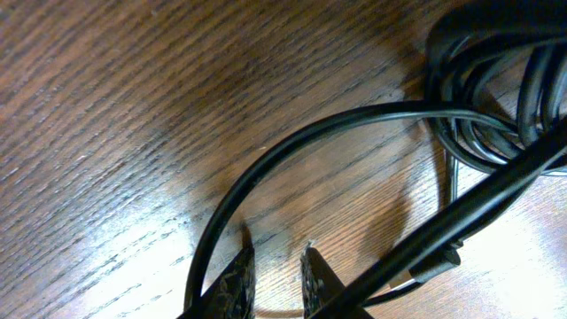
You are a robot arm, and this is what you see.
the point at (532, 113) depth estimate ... 7.7 centimetres
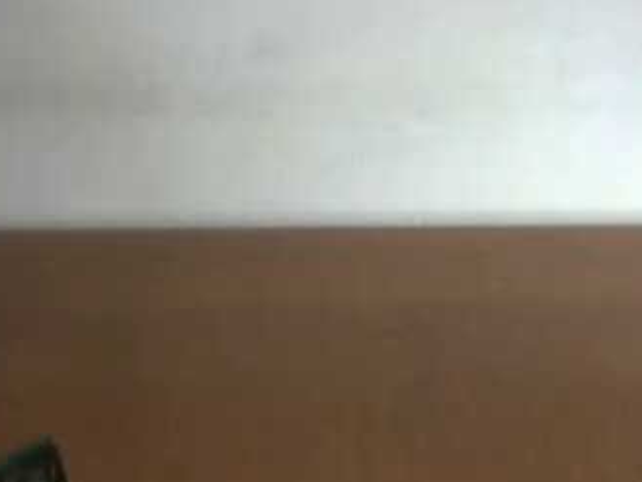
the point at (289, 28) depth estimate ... 52.9 centimetres
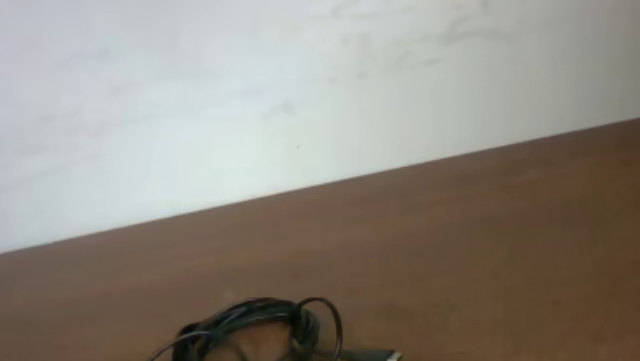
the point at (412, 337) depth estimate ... 36.0 centimetres
